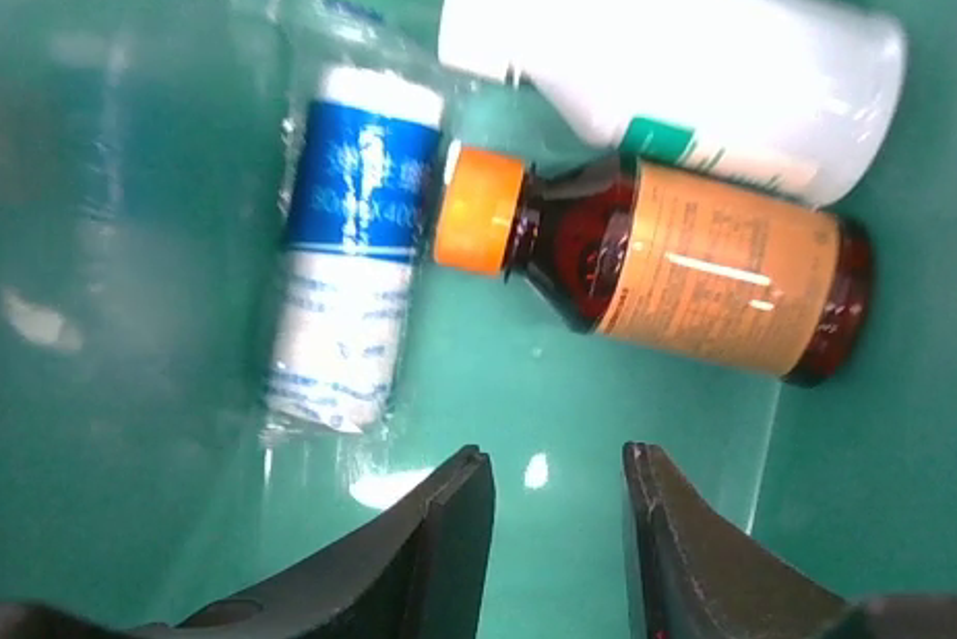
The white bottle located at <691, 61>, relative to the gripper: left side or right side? right
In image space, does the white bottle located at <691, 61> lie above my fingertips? yes
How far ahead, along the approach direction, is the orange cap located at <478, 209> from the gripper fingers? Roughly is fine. about 6cm
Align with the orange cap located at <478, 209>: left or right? left
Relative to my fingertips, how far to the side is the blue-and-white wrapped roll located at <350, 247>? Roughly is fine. left by 5cm
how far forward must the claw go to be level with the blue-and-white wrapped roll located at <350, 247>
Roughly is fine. about 6cm
